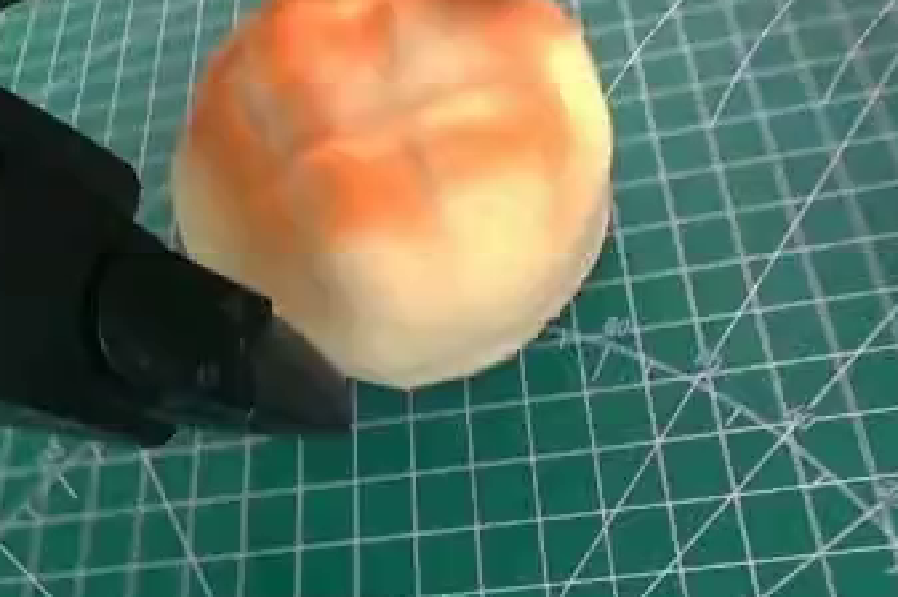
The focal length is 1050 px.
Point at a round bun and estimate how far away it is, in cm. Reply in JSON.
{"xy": [398, 147], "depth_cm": 15.0}
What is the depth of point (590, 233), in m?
0.160
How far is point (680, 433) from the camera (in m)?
0.158
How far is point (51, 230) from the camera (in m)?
0.090
